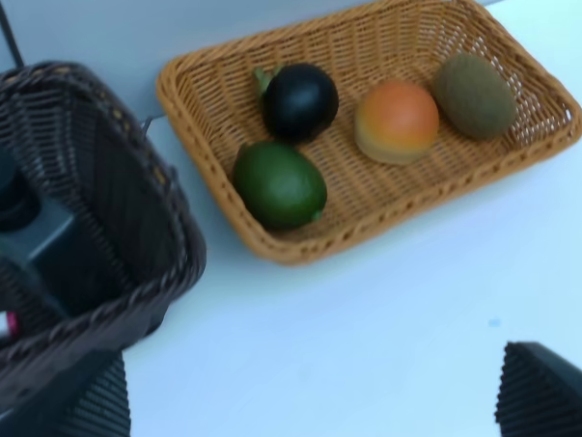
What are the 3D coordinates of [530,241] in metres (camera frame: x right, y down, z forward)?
(0.191, 0.018, 0.473)

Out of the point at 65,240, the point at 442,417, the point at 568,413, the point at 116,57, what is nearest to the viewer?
the point at 568,413

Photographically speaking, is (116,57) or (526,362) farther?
(116,57)

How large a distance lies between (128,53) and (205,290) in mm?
204

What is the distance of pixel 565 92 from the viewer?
487 millimetres

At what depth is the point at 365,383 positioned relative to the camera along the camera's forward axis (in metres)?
0.407

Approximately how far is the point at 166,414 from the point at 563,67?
0.483 m

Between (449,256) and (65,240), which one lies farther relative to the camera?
(449,256)

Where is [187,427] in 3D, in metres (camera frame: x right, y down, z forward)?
(-0.068, 0.138, 0.389)

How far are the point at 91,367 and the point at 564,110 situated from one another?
18.56 inches

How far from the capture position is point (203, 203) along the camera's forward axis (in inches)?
18.66

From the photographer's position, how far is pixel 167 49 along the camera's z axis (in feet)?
1.614

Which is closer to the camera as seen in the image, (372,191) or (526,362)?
(526,362)

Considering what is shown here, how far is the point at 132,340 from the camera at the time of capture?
38.8 cm

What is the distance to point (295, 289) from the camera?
0.439 meters

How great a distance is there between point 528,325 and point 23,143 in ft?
1.298

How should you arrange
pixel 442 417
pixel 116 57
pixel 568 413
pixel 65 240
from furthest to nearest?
pixel 116 57 → pixel 442 417 → pixel 65 240 → pixel 568 413

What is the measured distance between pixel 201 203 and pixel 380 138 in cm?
15.4

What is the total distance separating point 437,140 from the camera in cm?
51.7

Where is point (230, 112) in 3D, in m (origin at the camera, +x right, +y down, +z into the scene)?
(-0.053, -0.092, 0.510)

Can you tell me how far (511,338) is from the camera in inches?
16.94

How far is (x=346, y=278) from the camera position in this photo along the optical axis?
446 mm

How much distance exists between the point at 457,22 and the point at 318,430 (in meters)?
0.393
